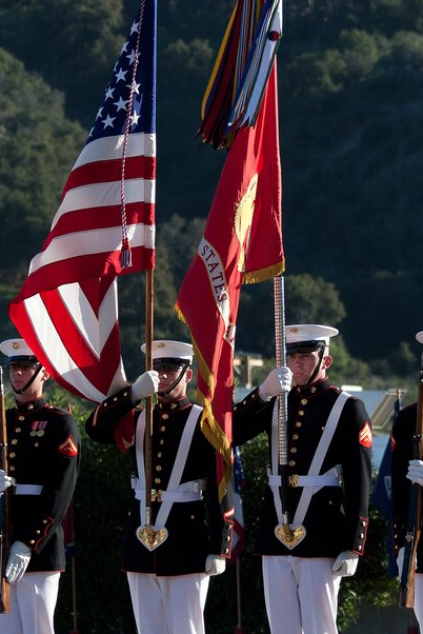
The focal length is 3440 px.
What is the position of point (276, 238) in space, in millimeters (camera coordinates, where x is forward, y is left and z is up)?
(15479, -291, 353)

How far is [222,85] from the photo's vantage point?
53.1ft

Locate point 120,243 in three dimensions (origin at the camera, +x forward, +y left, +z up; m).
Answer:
(15.64, 0.41, 0.33)

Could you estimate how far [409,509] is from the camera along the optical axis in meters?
14.5

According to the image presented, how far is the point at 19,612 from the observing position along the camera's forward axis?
14718mm

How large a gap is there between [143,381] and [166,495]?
2.28 feet

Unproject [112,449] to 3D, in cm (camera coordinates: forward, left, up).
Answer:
(2826, 82, -108)

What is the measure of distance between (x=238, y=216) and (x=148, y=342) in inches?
44.1

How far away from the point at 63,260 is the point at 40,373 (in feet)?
1.72

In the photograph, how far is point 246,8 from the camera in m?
16.2

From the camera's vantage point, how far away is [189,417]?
15.2 m

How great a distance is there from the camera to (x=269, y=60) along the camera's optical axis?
51.2 ft

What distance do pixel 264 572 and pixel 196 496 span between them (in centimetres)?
45

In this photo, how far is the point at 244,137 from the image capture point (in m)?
15.7

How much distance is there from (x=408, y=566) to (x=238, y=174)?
2265mm

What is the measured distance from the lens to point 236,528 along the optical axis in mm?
26142

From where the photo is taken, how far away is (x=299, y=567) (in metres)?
14.7

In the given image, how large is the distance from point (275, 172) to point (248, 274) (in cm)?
53
